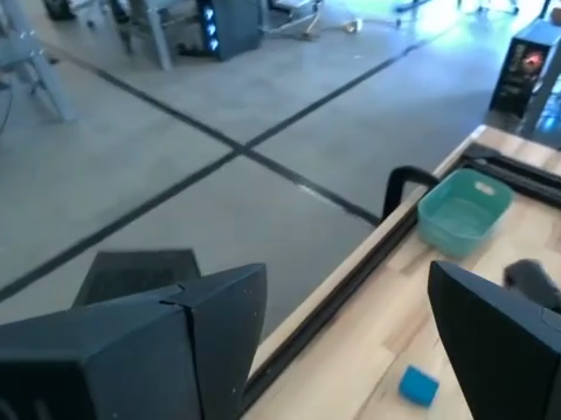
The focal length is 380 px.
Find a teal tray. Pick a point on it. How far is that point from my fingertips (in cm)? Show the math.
Where the fingertips would meet: at (347, 280), depth ≈ 11.0 cm
Teal tray: at (463, 208), depth ≈ 66.3 cm
Ahead = object depth - fingertip depth = 66.3 - 11.0 = 55.3 cm
Right of the fingertips ≈ 25.4 cm
Down from the fingertips ≈ -2.9 cm
Straight-line distance = √(ahead² + right² + down²) = √(55.3² + 25.4² + (-2.9)²) = 60.9 cm
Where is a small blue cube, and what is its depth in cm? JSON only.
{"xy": [418, 385], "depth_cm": 42.8}
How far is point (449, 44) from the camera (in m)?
3.605
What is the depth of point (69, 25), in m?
4.113
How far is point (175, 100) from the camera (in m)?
2.838
